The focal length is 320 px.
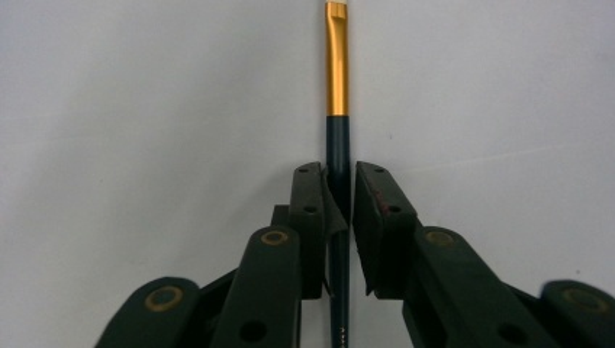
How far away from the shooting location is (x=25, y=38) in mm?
106

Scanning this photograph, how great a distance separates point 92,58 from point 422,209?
125 millimetres

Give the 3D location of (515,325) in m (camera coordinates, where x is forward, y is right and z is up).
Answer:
(0.042, 0.028, -0.021)

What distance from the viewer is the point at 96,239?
0.364 ft

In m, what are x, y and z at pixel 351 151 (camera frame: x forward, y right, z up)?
(0.104, 0.015, 0.007)

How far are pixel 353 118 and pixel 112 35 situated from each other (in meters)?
0.086

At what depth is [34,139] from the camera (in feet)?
0.356

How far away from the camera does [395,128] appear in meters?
0.108

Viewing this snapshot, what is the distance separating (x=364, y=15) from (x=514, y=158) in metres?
0.071

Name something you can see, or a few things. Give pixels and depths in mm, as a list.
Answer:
- small brush (337, 131): 102 mm

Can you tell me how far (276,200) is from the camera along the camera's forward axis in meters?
0.109

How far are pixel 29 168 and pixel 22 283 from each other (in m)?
0.042

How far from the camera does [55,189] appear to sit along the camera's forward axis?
0.110m

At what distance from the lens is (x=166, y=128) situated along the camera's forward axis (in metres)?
0.108

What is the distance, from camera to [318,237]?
65 mm
